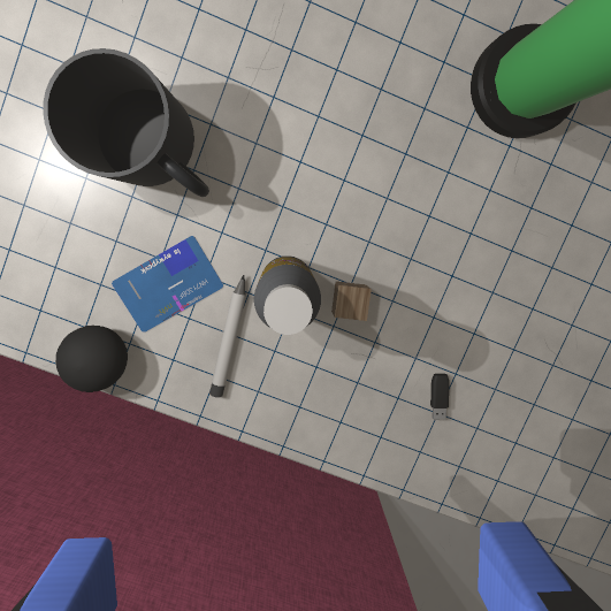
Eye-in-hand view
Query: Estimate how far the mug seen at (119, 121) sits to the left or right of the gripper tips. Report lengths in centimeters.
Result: 14.6 cm left.
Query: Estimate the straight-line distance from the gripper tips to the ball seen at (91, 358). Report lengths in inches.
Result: Around 13.7 in, I'd say.
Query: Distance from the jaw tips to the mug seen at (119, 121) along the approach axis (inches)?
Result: 14.1 in.
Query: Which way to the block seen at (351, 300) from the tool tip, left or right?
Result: I'd say right.
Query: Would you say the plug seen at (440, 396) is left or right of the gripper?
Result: Confirmed: right.
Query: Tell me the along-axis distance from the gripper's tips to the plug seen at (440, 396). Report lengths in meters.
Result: The plug seen at (440, 396): 0.351 m.
